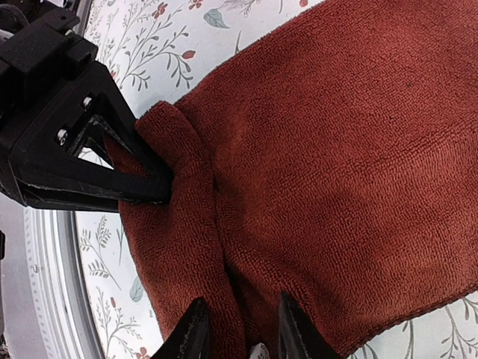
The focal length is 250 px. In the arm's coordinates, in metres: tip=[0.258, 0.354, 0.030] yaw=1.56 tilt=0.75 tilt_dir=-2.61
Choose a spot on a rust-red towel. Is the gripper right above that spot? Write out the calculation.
Rust-red towel: at (321, 155)
Where the gripper would land: (254, 300)
Gap right in the image: about 0.032 m
Gap up in the image: about 0.061 m
Image right, in the arm's axes = (cos(yaw), sin(yaw)) = (cos(1.56), sin(1.56)) = (0.011, 1.000)
Image up, in the arm's axes = (-sin(yaw), cos(yaw)) = (-1.000, 0.011)
Move = gap right * image right + gap up * image up = 0.032 * (0.011, 1.000) + 0.061 * (-1.000, 0.011) = (-0.061, 0.033) m
New position = tip + move = (0.258, 0.354) + (-0.061, 0.033) = (0.197, 0.387) m
Length of the move = sqrt((-0.061)^2 + 0.033^2) = 0.069 m
Lined up (within 0.02 m)? 0.069 >= 0.02, so no
